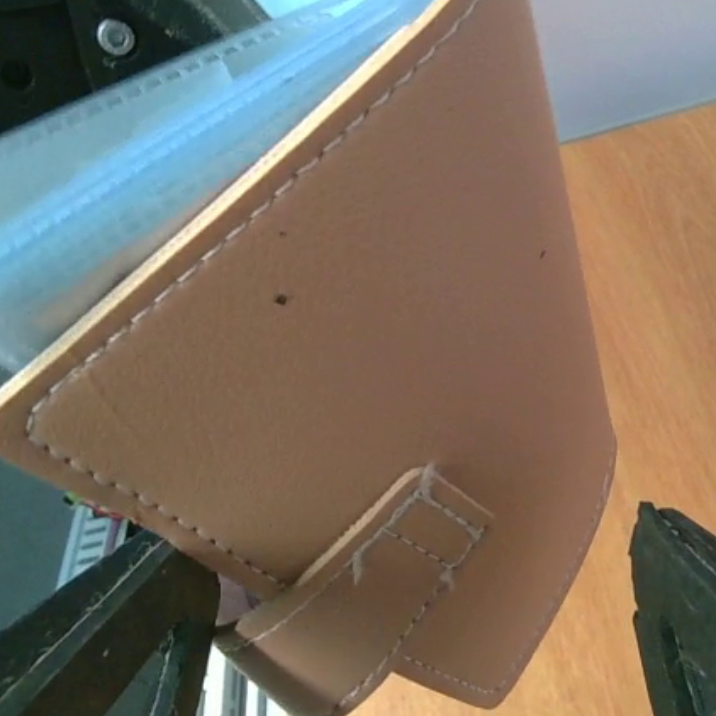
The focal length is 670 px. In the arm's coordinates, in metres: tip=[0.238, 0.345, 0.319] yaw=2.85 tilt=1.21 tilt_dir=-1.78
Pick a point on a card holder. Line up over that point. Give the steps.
Card holder: pixel (340, 391)
Spot straight below the gripper: (423, 545)
Offset right in the picture ≈ -0.005 m
Offset up in the picture ≈ 0.009 m
Picture right, in the arm's axes = (cos(yaw), sin(yaw)) = (cos(2.85), sin(2.85)) = (-0.958, 0.287)
Picture up, in the arm's axes = (-sin(yaw), cos(yaw)) = (-0.287, -0.958)
Move = offset right × picture right + offset up × picture up = -0.005 × (-0.958, 0.287) + 0.009 × (-0.287, -0.958) = (0.002, -0.010) m
New position = tip + move = (0.238, 0.345) + (0.002, -0.010) = (0.240, 0.335) m
Distance to move = √(0.002² + (-0.010)²) = 0.010 m
Lined up to begin with (within 0.02 m)? 0.010 < 0.02, so yes
